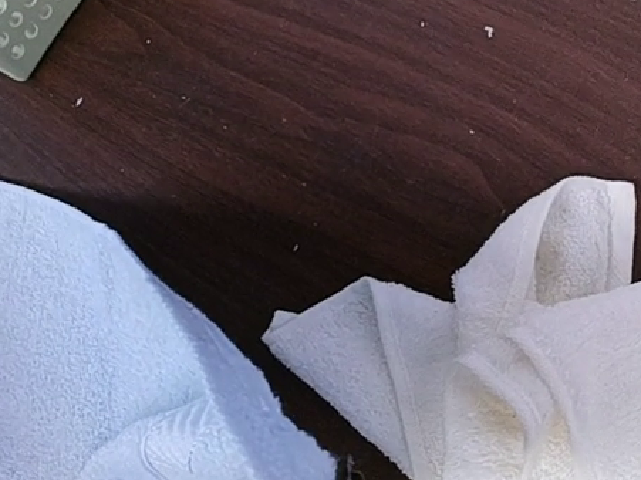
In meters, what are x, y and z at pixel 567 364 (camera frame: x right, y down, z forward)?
(0.079, 0.040, 0.137)

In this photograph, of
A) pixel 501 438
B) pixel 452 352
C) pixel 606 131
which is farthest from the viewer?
pixel 606 131

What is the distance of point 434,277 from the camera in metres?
0.191

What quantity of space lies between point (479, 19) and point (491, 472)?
0.641 feet

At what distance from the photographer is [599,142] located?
0.185 m

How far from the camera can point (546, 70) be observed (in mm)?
196

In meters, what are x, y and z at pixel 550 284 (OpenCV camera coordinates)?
(0.084, 0.016, 0.162)

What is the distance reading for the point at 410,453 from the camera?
165mm

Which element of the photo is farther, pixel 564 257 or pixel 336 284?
pixel 336 284

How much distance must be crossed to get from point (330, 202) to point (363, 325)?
0.055 meters

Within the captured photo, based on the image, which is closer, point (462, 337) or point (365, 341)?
point (462, 337)

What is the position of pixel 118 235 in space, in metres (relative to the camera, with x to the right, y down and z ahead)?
(-0.100, -0.002, 0.225)

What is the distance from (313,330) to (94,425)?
12.4cm

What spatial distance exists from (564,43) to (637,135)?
0.182 feet

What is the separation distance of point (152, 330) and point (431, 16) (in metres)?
0.195

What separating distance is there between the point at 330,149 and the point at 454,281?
0.080 meters

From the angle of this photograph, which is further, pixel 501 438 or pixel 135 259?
pixel 135 259

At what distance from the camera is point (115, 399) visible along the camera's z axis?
20.7cm

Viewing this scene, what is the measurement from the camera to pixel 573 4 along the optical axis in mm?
197

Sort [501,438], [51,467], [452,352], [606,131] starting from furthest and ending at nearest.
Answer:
1. [51,467]
2. [606,131]
3. [452,352]
4. [501,438]

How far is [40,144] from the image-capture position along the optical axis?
249mm

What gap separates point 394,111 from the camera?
207mm

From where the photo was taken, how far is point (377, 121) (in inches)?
8.18
